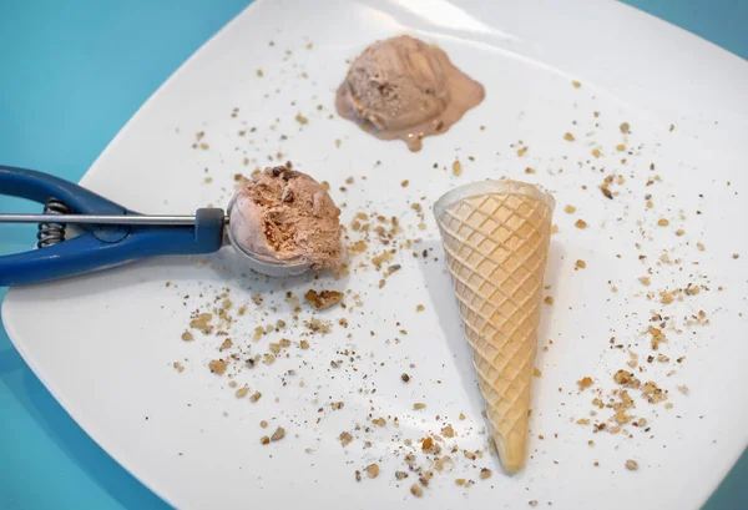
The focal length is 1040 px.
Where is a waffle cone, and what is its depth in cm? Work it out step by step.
Location: (499, 296)
Endpoints: (491, 181), (511, 470)
Apparent size = √((511 - 491)² + (470 - 181)²) = 290 px
Real size ≈ 11.2 cm
Distance from the camera = focal length · real size / apparent size = 1040 · 11.2 / 290 = 40.2 cm
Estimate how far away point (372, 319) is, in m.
0.431
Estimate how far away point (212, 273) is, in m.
0.442
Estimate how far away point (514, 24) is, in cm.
49.1
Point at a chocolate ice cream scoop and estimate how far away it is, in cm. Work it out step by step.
Location: (405, 91)
Endpoints: (338, 89), (484, 94)
Apparent size = √((484 - 338)² + (94 - 89)²) = 146 px
Real size ≈ 6.6 cm
Distance from the camera = focal length · real size / apparent size = 1040 · 6.6 / 146 = 47.0 cm
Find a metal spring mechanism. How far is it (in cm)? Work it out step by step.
Location: (51, 228)
Endpoints: (45, 247), (57, 200)
Apparent size = √((57 - 45)² + (247 - 200)²) = 49 px
Real size ≈ 2.0 cm
Distance from the camera = focal length · real size / apparent size = 1040 · 2.0 / 49 = 42.4 cm
